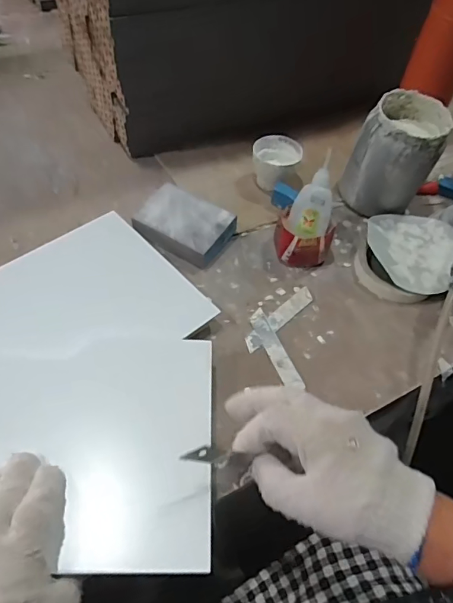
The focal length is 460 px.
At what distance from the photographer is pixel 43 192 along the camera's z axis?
22.01 inches

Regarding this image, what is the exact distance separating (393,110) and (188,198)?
0.266m

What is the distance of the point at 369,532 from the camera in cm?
28.3

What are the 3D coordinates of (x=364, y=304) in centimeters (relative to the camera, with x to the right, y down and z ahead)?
(15.1, 0.4, 50.1)

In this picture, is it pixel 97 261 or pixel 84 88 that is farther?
pixel 84 88

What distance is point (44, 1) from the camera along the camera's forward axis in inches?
33.19

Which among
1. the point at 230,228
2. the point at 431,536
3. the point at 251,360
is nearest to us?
the point at 431,536

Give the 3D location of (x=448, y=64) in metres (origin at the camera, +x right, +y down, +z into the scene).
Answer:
(0.279, -0.298, 0.577)

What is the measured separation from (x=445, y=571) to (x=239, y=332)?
257 millimetres

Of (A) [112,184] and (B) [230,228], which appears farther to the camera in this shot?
(A) [112,184]

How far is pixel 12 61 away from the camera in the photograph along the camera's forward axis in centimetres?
72.7

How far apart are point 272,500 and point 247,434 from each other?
4.6cm

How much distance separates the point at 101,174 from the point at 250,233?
0.692 ft

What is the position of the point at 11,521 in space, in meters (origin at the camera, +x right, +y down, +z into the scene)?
(-0.132, 0.136, 0.283)

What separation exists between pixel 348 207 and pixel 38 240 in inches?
14.90

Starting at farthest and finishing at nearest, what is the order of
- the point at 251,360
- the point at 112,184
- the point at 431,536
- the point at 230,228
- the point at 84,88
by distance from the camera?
the point at 84,88
the point at 112,184
the point at 230,228
the point at 251,360
the point at 431,536

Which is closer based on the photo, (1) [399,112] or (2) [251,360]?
(2) [251,360]

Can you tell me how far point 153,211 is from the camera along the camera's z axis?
515 mm

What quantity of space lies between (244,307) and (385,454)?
0.712 feet

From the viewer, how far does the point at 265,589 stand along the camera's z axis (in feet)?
1.421

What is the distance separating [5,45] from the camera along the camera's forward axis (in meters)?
0.761

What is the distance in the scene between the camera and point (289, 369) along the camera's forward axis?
0.439m

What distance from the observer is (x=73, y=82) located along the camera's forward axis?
712 mm
